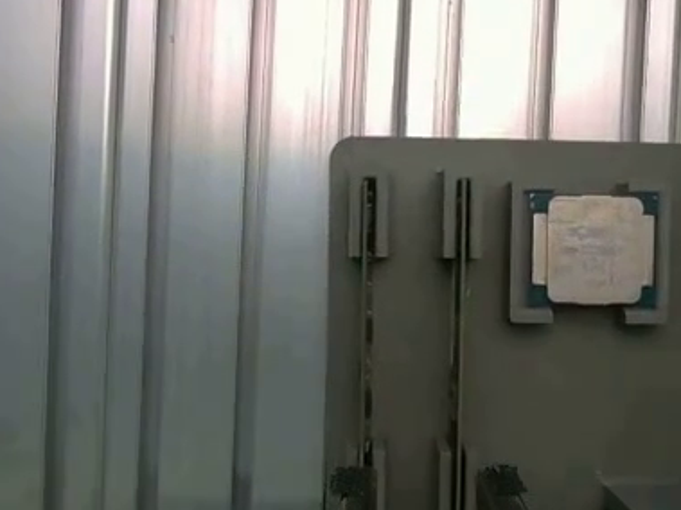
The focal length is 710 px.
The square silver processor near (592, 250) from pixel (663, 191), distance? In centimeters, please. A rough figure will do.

4 cm

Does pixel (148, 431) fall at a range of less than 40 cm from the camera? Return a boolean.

true

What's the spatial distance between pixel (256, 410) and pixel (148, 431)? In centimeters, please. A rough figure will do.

5 cm

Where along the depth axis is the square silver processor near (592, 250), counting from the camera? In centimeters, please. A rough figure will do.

27 cm

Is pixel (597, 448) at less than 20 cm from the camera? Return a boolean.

false

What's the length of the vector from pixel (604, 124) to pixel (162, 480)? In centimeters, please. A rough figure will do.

24 cm

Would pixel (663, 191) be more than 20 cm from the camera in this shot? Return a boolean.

true

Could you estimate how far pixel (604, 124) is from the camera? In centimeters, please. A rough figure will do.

29 cm

